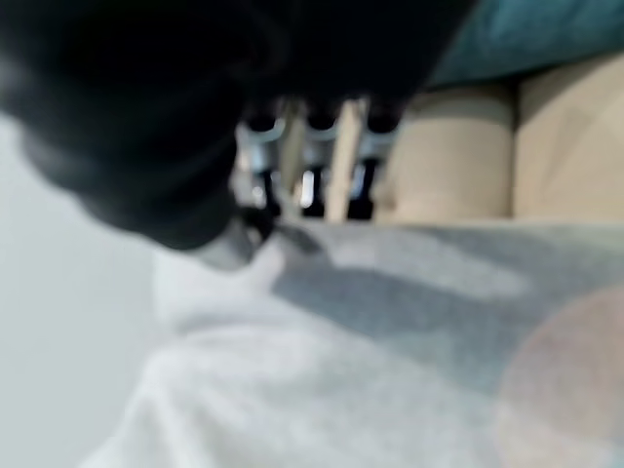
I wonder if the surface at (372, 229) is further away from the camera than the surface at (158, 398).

Yes

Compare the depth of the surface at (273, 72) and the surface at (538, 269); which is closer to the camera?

The surface at (273, 72)

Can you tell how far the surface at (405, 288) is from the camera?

~14.4 centimeters

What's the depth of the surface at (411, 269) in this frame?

~14.7 centimeters

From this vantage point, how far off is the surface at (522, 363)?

~15.5 centimeters

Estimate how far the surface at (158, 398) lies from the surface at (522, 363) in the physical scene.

~18.1 centimeters

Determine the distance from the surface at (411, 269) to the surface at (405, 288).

~1.0 centimeters

